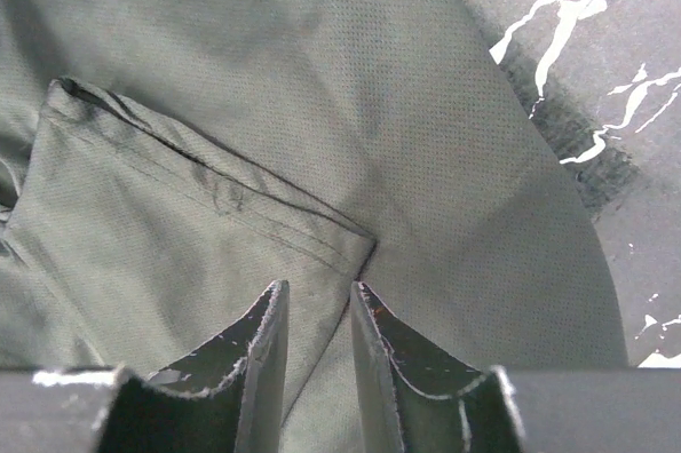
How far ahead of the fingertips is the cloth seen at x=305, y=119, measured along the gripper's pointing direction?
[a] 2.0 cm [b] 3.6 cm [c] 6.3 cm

[c]

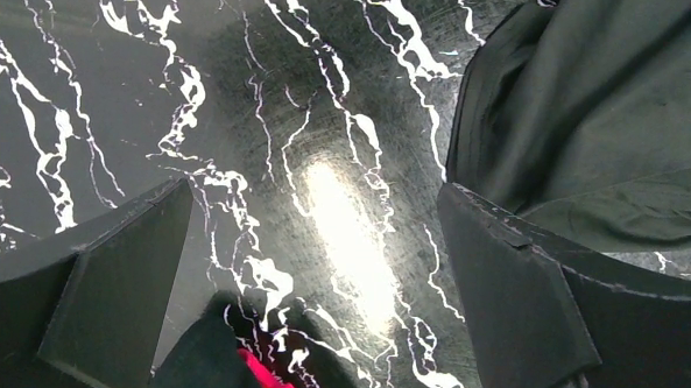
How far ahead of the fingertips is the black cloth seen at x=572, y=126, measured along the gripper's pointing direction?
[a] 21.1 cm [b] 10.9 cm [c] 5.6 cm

[b]

